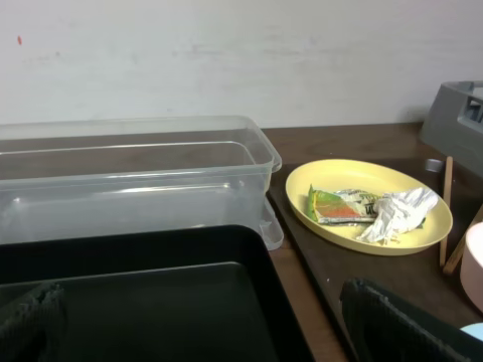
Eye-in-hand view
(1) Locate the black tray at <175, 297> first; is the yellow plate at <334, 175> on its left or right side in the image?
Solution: Right
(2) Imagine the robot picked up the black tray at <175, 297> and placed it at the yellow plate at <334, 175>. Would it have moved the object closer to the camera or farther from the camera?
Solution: Farther
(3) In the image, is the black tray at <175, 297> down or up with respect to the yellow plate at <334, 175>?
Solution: Down
